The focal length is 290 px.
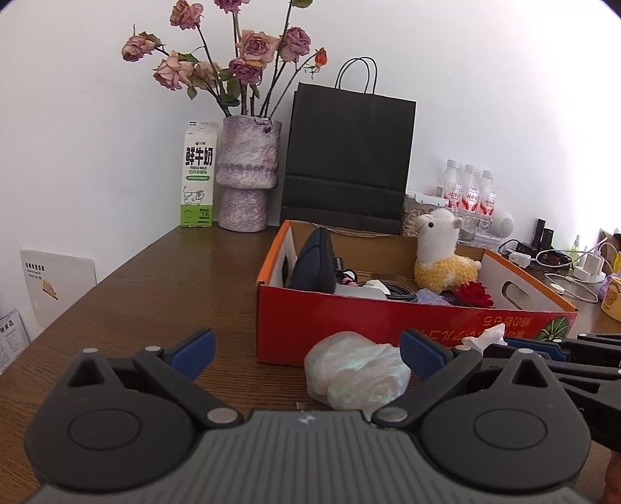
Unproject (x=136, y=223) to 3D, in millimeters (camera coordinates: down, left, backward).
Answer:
(-99, 466, -686)

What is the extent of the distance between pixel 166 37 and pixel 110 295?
2.255 feet

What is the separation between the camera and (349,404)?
0.157 m

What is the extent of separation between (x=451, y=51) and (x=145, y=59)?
826 millimetres

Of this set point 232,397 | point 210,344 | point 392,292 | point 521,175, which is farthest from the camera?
point 521,175

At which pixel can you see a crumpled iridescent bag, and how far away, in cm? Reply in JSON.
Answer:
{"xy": [357, 372], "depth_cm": 15.9}

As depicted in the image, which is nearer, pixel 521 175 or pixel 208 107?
pixel 208 107

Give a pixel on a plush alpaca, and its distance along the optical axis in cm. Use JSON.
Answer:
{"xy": [443, 256], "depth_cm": 36.9}

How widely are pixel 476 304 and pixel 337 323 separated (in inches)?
9.16

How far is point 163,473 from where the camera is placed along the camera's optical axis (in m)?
0.037

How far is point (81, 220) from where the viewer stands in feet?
2.202

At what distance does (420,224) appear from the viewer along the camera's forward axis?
0.375 meters

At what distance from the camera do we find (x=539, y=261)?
2.200ft

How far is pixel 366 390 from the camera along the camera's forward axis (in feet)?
0.503

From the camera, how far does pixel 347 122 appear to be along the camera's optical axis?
1.770ft

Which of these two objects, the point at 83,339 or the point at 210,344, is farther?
the point at 83,339

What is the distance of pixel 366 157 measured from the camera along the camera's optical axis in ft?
1.829

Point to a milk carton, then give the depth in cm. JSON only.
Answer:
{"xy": [198, 175], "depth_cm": 56.7}

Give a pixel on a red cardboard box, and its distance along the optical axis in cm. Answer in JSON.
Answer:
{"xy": [349, 322], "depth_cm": 20.4}

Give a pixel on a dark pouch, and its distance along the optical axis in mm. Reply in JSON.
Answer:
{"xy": [314, 264], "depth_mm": 259}

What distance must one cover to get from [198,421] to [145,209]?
76.0cm

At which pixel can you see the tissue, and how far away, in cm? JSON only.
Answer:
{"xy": [487, 337], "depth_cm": 17.8}

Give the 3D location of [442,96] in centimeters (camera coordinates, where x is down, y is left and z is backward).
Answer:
(-42.9, -35.3, -61.2)
